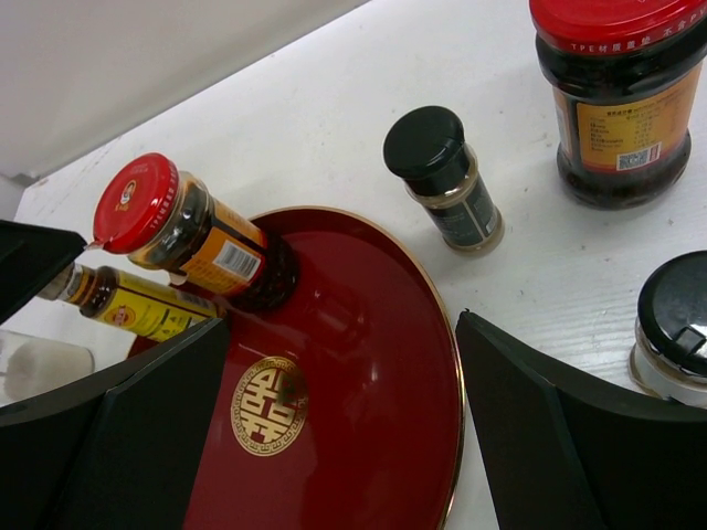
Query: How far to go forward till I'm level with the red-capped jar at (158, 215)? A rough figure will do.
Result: ~96mm
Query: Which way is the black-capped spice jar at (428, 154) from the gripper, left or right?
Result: right
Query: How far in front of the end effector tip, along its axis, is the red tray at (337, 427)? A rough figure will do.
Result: ~22mm
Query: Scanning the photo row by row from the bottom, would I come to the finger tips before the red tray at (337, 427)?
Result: no
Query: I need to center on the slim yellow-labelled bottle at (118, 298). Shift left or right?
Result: left
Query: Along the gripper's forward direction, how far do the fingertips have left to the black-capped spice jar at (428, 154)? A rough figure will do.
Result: ~92mm
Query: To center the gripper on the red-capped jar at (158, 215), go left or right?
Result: left
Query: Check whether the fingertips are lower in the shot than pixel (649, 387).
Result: no
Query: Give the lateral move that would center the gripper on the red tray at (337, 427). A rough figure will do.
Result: left 7mm
